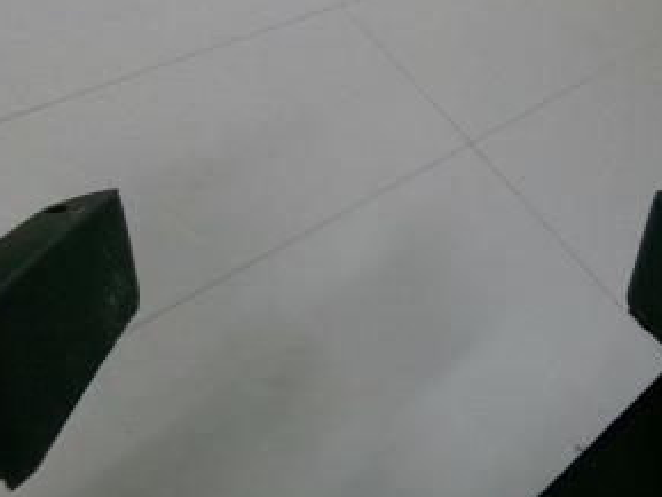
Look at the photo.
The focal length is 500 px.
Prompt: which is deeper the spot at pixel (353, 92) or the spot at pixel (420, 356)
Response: spot at pixel (353, 92)

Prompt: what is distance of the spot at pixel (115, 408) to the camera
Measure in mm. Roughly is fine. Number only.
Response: 141

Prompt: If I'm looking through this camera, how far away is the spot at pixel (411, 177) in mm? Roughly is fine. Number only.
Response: 190

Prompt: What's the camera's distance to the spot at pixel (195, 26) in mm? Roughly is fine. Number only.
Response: 213

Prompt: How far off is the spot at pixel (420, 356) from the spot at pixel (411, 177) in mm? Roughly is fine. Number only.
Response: 69

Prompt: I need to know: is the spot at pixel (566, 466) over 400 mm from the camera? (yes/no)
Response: No

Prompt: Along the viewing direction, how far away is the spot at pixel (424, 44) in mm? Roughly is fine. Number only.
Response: 225

